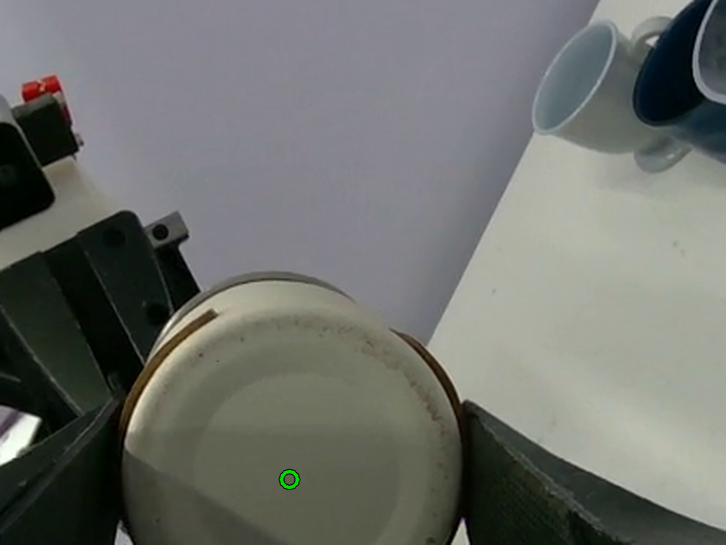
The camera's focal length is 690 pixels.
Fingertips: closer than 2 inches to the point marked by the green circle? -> yes
